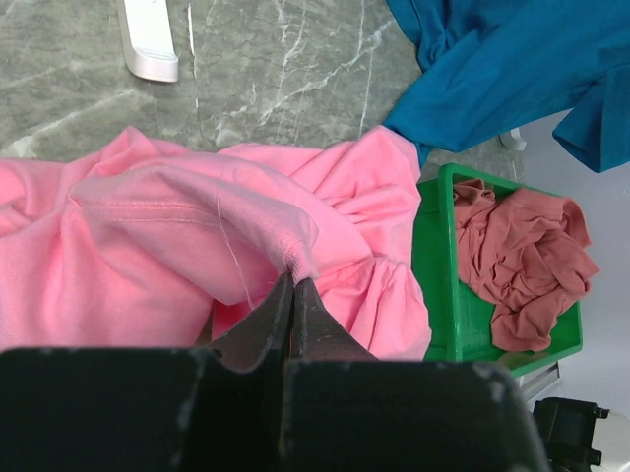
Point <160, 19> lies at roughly 268 millimetres from the camera.
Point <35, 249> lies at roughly 204 millimetres from the camera.
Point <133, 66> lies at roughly 258 millimetres from the camera.
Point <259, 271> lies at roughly 185 millimetres from the camera.
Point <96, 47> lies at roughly 259 millimetres from the camera.
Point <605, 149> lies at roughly 364 millimetres from the camera.
